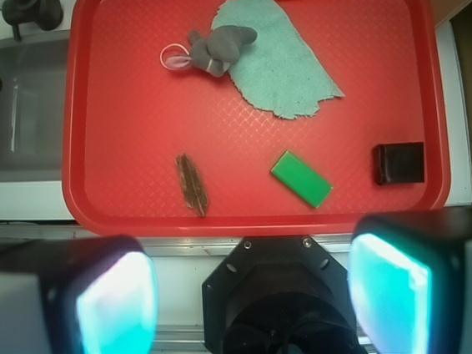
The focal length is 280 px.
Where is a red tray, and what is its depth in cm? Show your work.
Pixel: (136, 113)
Opposite edges: (66, 102), (441, 95)
Span in the image = sqrt((441 - 66)^2 + (102 - 95)^2) = 375 px
Real span ≈ 40.6 cm
Distance from the camera = focal length * real span / span in the image = 280 * 40.6 / 375 = 30.3 cm
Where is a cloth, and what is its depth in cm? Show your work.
Pixel: (278, 74)
Opposite edges: (226, 1), (308, 115)
Span in the image = sqrt((308 - 226)^2 + (115 - 1)^2) = 140 px
Real span ≈ 16.2 cm
Distance from the camera = focal length * real span / span in the image = 280 * 16.2 / 140 = 32.4 cm
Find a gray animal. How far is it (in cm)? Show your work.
Pixel: (213, 53)
Opposite edges: (208, 72), (212, 30)
Span in the image = sqrt((212 - 208)^2 + (72 - 30)^2) = 42 px
Real span ≈ 4.0 cm
Distance from the camera = focal length * real span / span in the image = 280 * 4.0 / 42 = 26.7 cm
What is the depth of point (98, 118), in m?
0.293
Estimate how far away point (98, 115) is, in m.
0.294
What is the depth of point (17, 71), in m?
0.304
